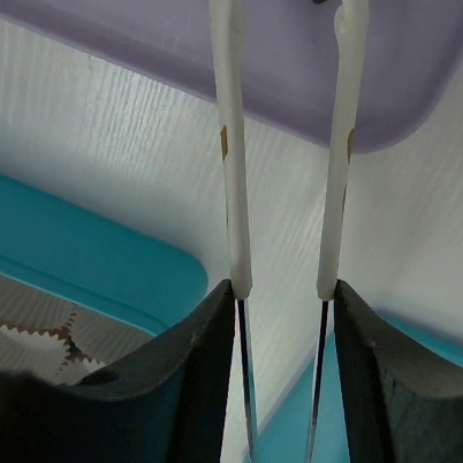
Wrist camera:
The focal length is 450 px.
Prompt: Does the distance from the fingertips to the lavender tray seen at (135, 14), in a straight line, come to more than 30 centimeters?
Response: no

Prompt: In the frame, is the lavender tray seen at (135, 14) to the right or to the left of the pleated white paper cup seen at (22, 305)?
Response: right

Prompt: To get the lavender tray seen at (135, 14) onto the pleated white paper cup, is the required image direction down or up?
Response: down

